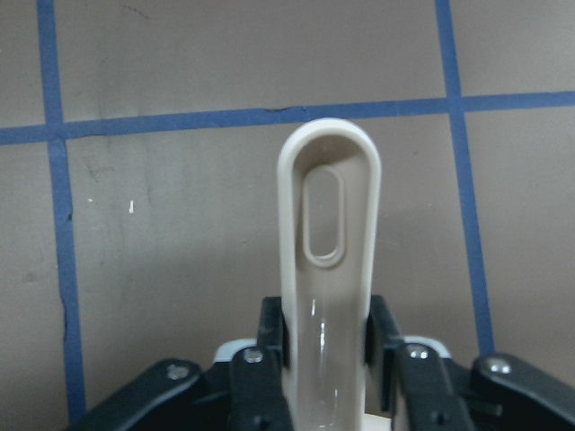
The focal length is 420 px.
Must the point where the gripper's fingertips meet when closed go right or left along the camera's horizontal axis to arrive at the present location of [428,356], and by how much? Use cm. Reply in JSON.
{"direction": "right", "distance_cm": 2.3}

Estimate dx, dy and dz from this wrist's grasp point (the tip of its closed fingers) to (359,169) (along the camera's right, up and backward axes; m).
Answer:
(0.010, 0.053, 0.023)

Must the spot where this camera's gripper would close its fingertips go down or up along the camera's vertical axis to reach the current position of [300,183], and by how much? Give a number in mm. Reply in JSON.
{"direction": "up", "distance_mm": 49}

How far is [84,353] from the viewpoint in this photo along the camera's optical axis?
23.5cm

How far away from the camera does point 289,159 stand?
12.9cm

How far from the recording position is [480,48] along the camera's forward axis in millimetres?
262

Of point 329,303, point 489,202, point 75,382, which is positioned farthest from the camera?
point 489,202

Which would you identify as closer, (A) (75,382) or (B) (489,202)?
(A) (75,382)

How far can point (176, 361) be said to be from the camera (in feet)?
0.349

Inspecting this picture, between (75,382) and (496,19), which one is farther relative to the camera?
(496,19)

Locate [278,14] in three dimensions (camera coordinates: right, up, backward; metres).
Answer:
(-0.010, 0.122, -0.255)

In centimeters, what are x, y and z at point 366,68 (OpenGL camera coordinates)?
(4.4, 8.9, -25.6)

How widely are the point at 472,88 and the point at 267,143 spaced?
13.2 centimetres

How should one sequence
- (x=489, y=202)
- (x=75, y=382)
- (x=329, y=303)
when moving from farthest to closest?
1. (x=489, y=202)
2. (x=75, y=382)
3. (x=329, y=303)

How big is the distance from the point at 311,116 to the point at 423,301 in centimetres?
12.9

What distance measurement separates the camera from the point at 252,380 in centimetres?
9.5

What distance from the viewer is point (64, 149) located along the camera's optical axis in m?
0.242

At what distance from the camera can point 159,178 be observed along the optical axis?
244 millimetres

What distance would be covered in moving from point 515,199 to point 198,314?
20.2 centimetres

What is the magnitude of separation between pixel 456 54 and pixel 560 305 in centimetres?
16.7

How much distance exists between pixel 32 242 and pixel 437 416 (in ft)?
0.779

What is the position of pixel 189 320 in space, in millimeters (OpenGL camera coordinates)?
(-60, -60, -239)

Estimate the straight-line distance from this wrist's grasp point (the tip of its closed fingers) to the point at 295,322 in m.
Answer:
0.022

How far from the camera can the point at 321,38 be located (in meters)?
0.256

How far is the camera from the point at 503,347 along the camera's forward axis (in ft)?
0.818
